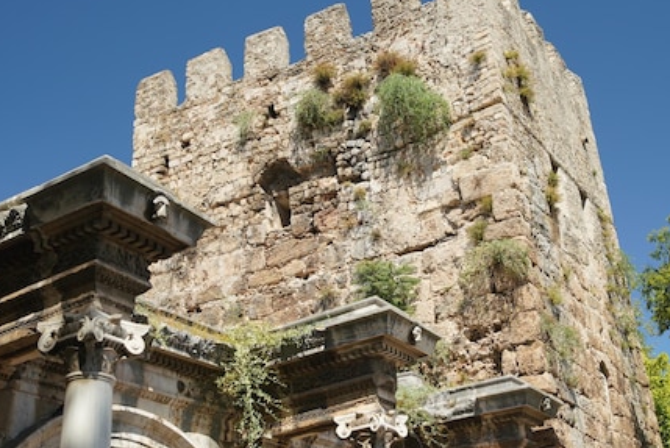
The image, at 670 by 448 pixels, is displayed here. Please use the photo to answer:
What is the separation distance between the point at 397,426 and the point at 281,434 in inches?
55.9

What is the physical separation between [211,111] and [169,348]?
8.47 metres

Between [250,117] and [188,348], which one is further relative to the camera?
[250,117]

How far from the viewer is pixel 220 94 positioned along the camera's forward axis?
55.6 feet

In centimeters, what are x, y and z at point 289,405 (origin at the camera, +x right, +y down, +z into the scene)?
(-49, 197, 978)

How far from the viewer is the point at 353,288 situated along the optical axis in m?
13.6

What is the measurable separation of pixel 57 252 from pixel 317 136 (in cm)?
872

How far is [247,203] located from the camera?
15592 mm

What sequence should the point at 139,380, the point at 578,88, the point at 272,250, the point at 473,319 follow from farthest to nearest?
the point at 578,88
the point at 272,250
the point at 473,319
the point at 139,380

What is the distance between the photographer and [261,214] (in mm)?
15355

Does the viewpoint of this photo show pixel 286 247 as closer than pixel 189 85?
Yes

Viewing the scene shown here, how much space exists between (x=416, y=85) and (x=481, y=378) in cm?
484

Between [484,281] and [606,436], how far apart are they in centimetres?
318

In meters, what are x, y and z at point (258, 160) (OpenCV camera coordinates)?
(-1.34, -1.13, 15.79)

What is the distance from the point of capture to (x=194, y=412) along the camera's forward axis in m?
9.66

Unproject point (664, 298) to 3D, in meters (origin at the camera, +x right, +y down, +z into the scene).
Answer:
(6.21, 1.41, 16.85)

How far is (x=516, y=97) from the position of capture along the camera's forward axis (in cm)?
1421

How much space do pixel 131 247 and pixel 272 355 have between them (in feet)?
10.4

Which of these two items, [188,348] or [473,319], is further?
[473,319]

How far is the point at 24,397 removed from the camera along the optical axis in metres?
7.91

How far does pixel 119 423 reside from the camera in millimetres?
8782

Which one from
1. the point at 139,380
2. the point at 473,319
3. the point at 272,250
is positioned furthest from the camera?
the point at 272,250

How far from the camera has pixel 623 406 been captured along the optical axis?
1465 centimetres
